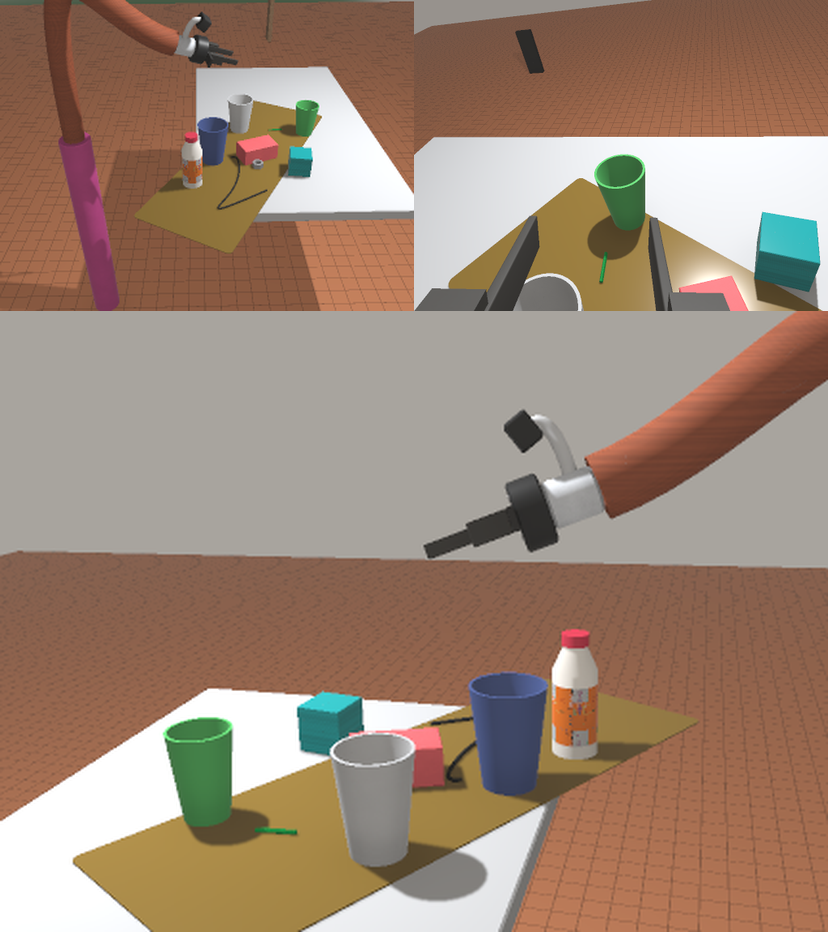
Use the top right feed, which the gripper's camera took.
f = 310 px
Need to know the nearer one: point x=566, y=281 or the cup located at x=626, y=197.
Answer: point x=566, y=281
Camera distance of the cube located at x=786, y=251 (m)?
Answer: 0.319 metres
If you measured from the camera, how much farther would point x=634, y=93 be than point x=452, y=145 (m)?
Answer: 1.540 metres
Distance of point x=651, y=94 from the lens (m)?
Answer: 2.192 metres
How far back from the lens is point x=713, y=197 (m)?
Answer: 0.464 metres
